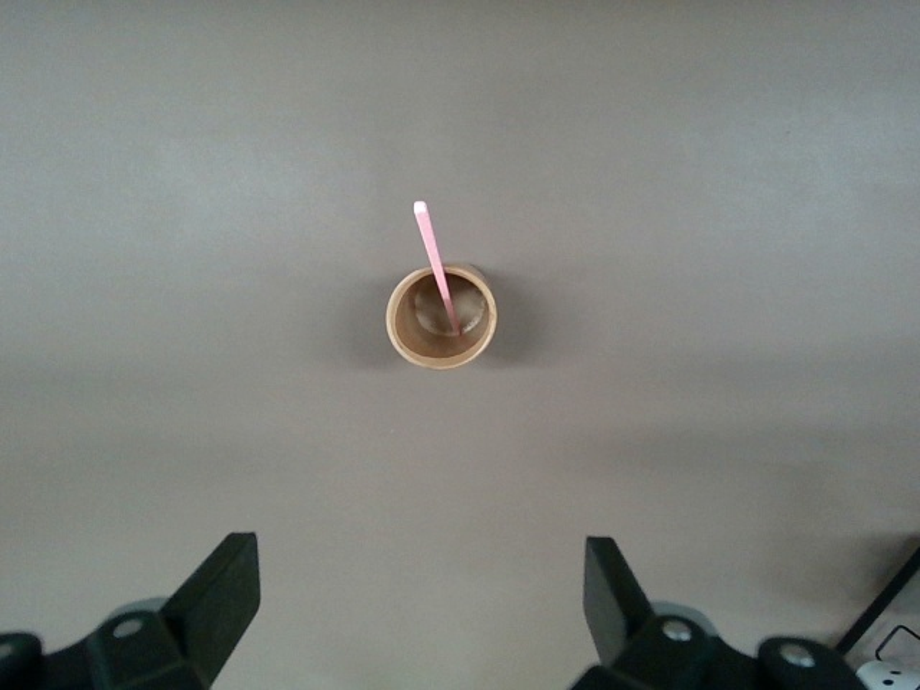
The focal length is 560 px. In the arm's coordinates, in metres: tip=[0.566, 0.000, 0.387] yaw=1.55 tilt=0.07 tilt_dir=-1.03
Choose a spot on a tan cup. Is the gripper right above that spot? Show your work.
Tan cup: at (417, 341)
Where the gripper would land: (471, 348)
Gap right in the picture ≈ -0.041 m
Gap up in the picture ≈ 0.018 m
Picture right, in the arm's axes = (cos(yaw), sin(yaw)) = (cos(1.55), sin(1.55)) = (0.021, 1.000)
Picture up, in the arm's axes = (-sin(yaw), cos(yaw)) = (-1.000, 0.021)
Move = gap right × picture right + gap up × picture up = -0.041 × (0.021, 1.000) + 0.018 × (-1.000, 0.021) = (-0.019, -0.041) m
Target = tip + move = (0.566, 0.000) + (-0.019, -0.041) = (0.547, -0.041) m
Distance to move = √((-0.019)² + (-0.041)²) = 0.045 m
Lined up (within 0.02 m)? 0.045 ≥ 0.02, so no
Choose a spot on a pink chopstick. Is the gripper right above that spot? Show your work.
Pink chopstick: at (423, 219)
Where the gripper would land: (471, 348)
Gap right in the picture ≈ -0.021 m
Gap up in the picture ≈ 0.109 m
Picture right, in the arm's axes = (cos(yaw), sin(yaw)) = (cos(1.55), sin(1.55)) = (0.021, 1.000)
Picture up, in the arm's axes = (-sin(yaw), cos(yaw)) = (-1.000, 0.021)
Move = gap right × picture right + gap up × picture up = -0.021 × (0.021, 1.000) + 0.109 × (-1.000, 0.021) = (-0.109, -0.019) m
Target = tip + move = (0.566, 0.000) + (-0.109, -0.019) = (0.457, -0.019) m
Distance to move = √((-0.109)² + (-0.019)²) = 0.111 m
Lined up (within 0.02 m)? 0.111 ≥ 0.02, so no
